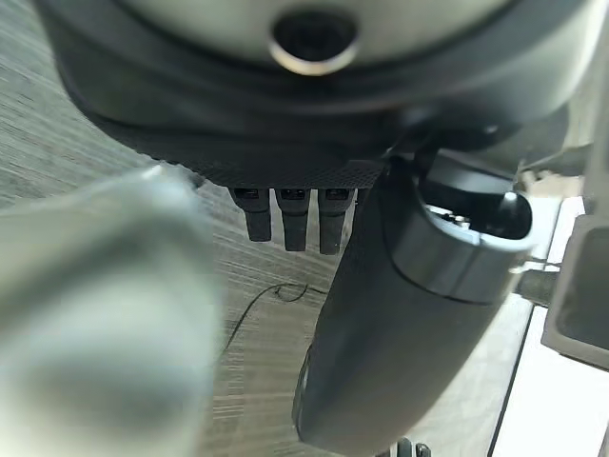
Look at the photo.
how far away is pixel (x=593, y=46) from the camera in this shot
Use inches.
About 1.8 inches.
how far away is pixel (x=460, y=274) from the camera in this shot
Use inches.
About 2.5 inches.
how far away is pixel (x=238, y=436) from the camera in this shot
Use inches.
About 34.7 inches.
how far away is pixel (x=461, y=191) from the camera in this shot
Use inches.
About 2.5 inches.
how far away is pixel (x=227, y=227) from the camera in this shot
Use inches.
About 29.7 inches.
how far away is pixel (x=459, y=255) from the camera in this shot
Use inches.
About 2.4 inches.
